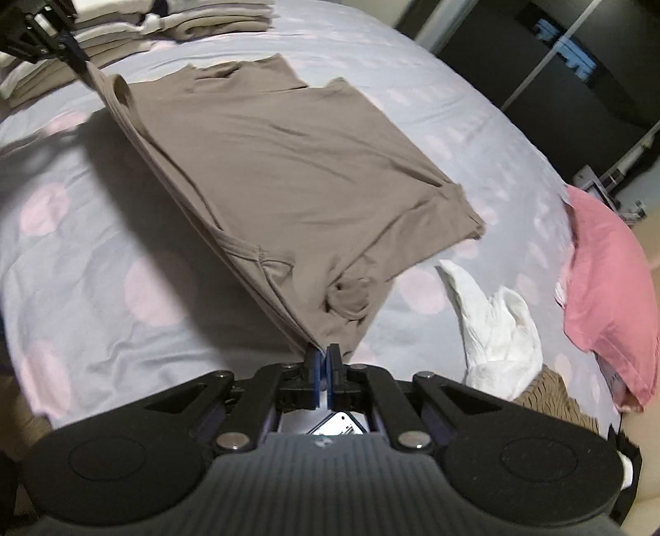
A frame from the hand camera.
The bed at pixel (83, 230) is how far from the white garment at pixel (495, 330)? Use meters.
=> 0.487
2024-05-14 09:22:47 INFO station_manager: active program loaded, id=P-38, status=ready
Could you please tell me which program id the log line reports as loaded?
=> The log line reports the program id P-38.
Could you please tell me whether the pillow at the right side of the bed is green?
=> No, it is pink.
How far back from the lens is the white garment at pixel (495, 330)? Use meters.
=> 0.358
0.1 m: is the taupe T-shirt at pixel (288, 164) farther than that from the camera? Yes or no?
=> Yes.
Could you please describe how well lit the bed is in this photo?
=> The bed is brightly lit, with a soft shadow under the lifted part of the garment.
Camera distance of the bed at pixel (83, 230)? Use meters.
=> 0.226
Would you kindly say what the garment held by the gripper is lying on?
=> The garment is lying partly on a bed with a spotted sheet.
